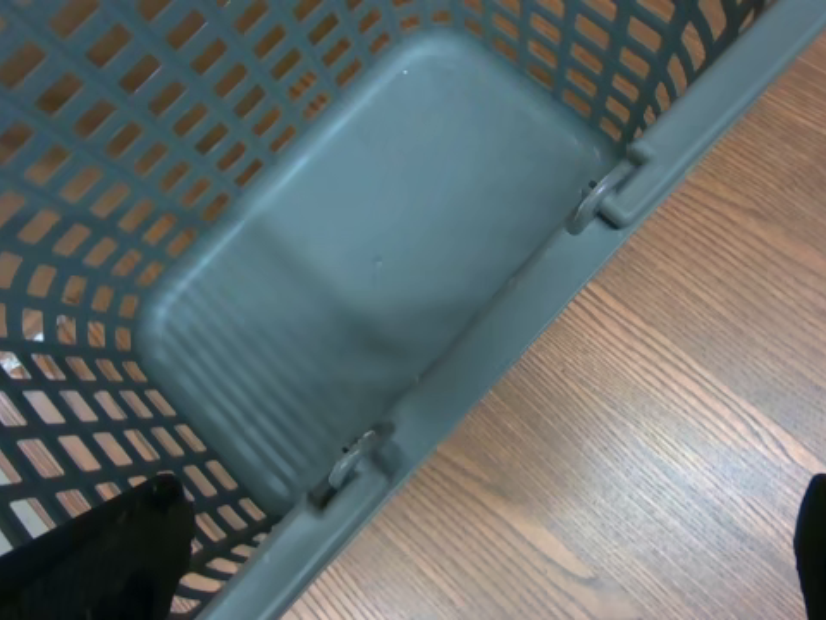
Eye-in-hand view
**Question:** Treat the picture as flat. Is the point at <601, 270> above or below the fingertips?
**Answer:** above

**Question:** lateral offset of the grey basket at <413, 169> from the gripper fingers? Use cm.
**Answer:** 4.4 cm left

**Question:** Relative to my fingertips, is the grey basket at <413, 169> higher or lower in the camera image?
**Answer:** higher

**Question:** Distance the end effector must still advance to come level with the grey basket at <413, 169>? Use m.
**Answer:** 0.377 m

